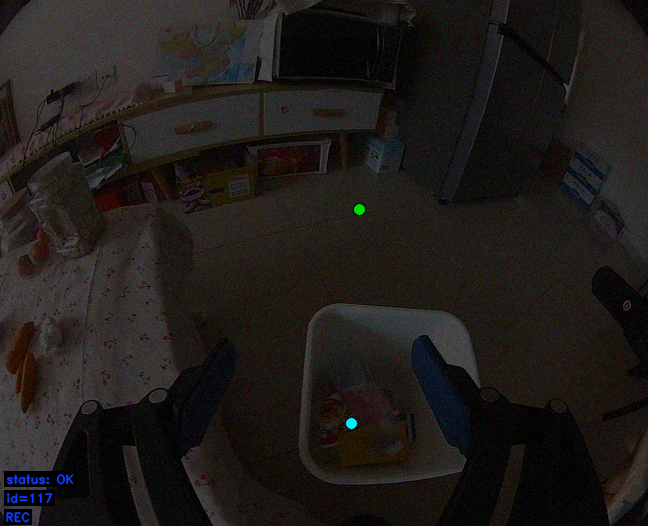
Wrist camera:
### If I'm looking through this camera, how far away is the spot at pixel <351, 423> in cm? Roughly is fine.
38 cm

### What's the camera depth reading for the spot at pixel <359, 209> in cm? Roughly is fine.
96 cm

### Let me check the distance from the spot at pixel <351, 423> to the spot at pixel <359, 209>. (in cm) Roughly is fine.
74 cm

